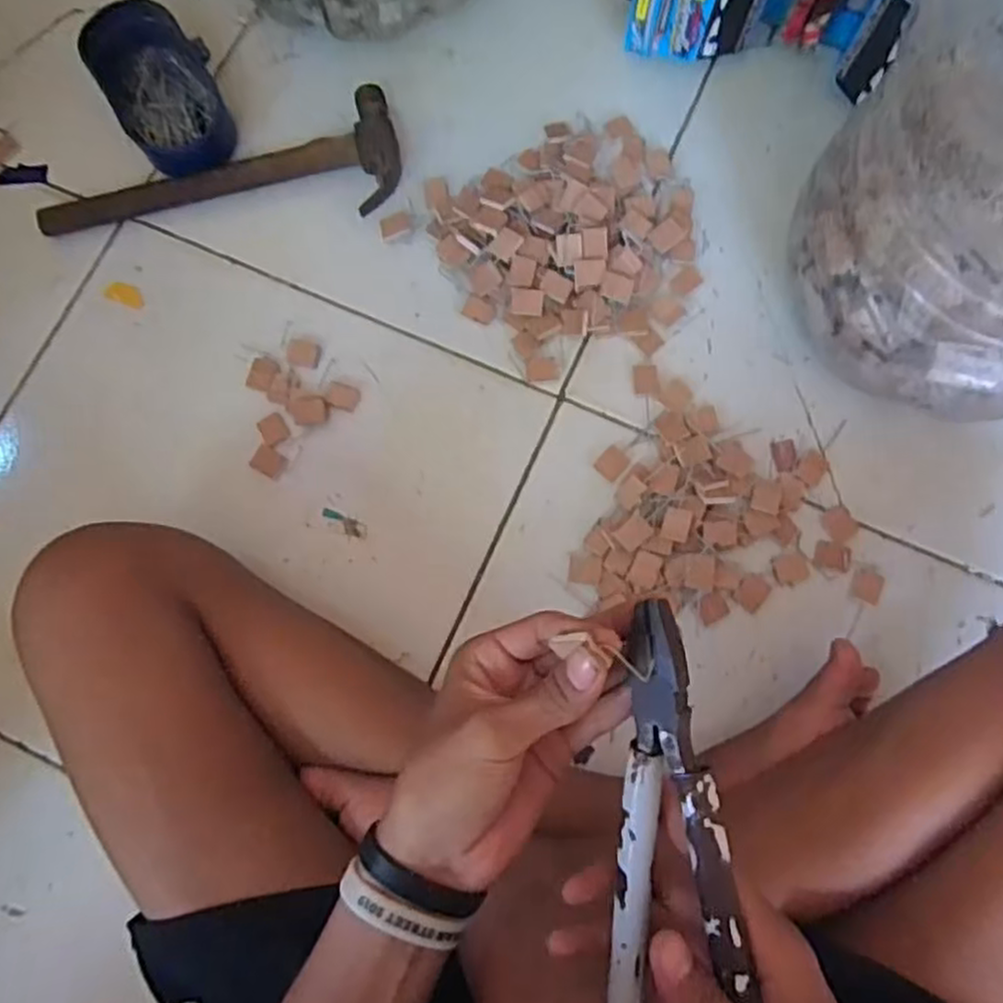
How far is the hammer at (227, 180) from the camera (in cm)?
60.9
